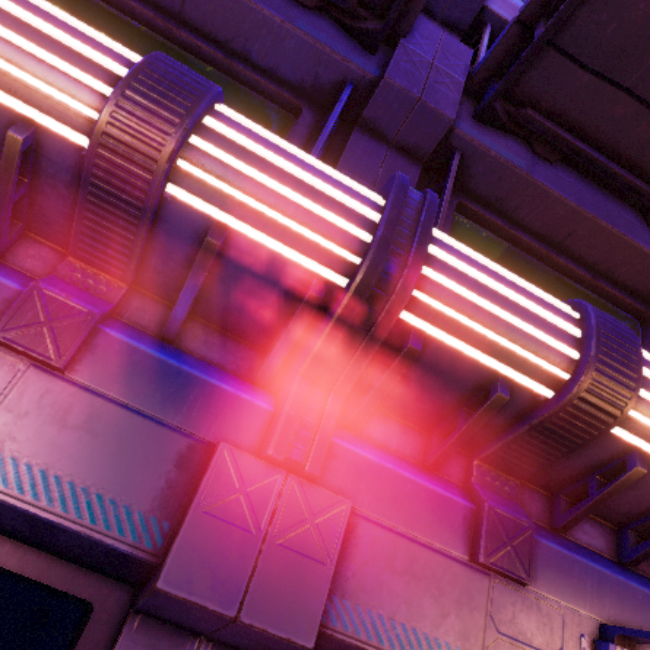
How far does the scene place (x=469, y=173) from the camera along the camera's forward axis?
209 inches

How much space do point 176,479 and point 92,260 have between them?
56.7 inches

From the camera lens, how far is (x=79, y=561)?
2.66m

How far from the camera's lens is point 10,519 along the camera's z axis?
2.40 meters

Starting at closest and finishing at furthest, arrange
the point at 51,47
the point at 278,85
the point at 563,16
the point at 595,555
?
the point at 51,47
the point at 595,555
the point at 563,16
the point at 278,85

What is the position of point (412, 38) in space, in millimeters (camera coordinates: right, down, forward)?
(981, -3239, 5157)

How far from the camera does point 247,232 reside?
8.71ft

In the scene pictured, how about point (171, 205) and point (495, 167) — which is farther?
point (495, 167)

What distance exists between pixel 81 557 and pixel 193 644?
81cm

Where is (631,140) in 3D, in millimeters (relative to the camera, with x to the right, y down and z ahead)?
(3490, -2114, 5360)

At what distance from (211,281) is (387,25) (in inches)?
140

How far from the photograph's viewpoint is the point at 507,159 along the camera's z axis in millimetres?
5170

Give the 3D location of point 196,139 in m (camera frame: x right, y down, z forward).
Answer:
(-0.71, -1.02, 2.50)

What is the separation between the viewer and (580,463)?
138 inches

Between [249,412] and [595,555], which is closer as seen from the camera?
[249,412]

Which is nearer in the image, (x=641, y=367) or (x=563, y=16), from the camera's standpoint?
(x=641, y=367)

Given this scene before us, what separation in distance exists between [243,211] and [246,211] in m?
0.02

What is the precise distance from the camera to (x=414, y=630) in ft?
9.25

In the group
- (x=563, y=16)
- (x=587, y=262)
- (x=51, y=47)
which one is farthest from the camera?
(x=587, y=262)

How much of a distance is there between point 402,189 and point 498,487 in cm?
226

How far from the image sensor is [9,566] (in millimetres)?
2592

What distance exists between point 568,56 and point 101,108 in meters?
4.82

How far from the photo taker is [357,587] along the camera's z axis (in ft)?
9.12
